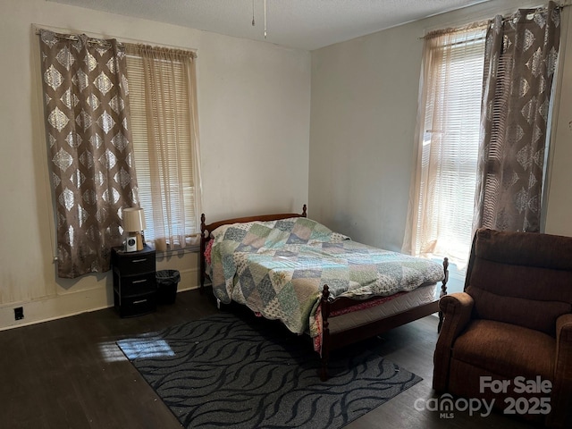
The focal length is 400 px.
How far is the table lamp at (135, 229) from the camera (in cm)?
354.8
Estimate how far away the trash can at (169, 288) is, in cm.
389.3
